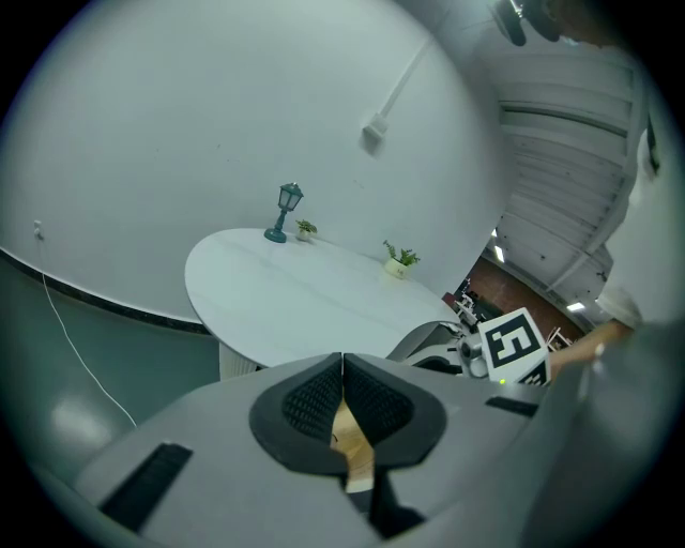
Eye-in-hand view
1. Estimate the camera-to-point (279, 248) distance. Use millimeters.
469 mm.
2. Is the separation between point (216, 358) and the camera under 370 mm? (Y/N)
N.
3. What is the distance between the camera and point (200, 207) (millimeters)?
488 mm.
